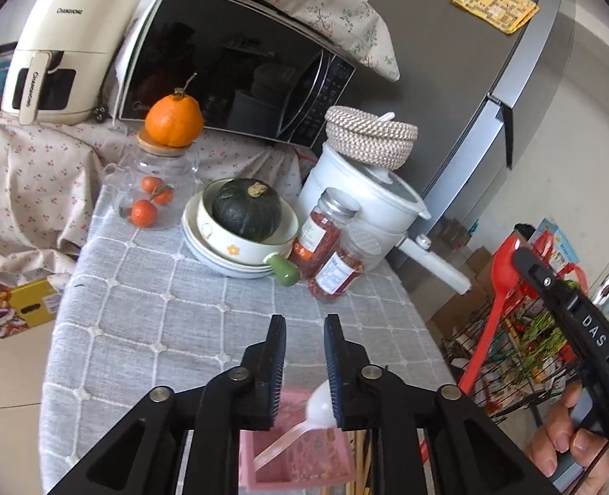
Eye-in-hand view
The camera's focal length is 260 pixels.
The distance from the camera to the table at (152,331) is 24.0 cm.
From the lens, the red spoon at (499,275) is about 15.3 cm away.
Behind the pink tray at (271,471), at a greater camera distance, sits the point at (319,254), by 22.7 cm.
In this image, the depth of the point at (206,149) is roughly 50.7 cm.
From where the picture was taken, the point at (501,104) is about 43.5 cm away.
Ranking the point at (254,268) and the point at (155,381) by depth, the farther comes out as the point at (254,268).
